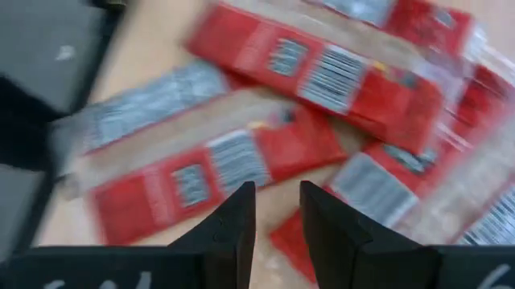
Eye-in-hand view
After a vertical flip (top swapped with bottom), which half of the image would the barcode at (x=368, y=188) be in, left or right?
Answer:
right
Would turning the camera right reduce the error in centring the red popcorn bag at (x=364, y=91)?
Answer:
yes
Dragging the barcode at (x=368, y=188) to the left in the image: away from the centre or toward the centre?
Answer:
toward the centre
